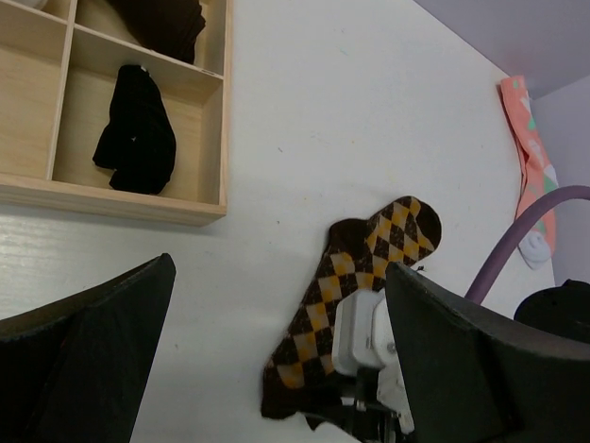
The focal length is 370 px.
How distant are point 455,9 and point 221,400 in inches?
26.01

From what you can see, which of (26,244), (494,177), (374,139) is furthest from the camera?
(494,177)

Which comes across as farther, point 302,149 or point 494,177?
point 494,177

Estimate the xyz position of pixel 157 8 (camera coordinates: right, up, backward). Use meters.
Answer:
(-0.104, 0.160, -0.275)

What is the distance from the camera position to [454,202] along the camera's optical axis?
21.18 inches

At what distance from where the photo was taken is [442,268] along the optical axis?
19.30 inches

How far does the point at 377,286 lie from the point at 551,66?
0.64m

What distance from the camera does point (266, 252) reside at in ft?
1.12

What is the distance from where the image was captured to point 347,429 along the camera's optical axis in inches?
9.40

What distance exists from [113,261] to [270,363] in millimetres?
153

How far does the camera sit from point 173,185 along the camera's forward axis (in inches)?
11.82

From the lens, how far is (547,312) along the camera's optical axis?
0.18 meters

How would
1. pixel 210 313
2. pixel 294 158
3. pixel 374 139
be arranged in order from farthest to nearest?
1. pixel 374 139
2. pixel 294 158
3. pixel 210 313

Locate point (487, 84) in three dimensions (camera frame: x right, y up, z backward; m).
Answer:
(0.355, 0.252, -0.677)

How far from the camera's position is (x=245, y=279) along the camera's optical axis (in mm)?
325

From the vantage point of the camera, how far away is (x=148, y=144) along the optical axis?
260 mm

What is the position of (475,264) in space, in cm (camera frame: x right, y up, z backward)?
(26.3, -6.3, -53.7)

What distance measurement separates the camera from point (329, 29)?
1.490 ft

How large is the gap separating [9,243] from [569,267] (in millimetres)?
841

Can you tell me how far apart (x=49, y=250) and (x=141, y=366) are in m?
0.17

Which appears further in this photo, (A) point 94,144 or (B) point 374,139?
(B) point 374,139

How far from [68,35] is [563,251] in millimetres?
830

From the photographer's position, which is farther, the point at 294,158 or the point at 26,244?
the point at 294,158
